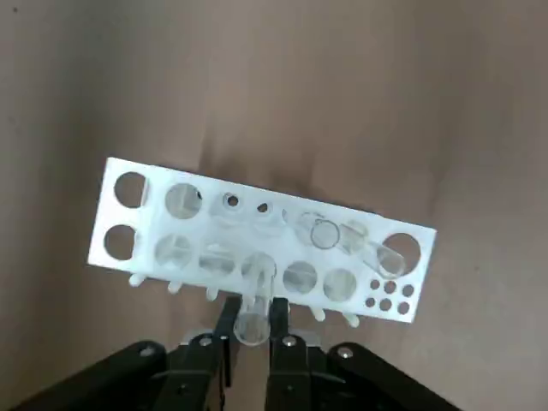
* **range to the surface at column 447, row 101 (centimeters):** 31
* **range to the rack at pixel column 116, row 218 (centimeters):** 20
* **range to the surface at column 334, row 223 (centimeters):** 22
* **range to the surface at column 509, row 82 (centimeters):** 32
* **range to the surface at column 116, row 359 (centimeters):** 10
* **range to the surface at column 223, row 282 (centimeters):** 21
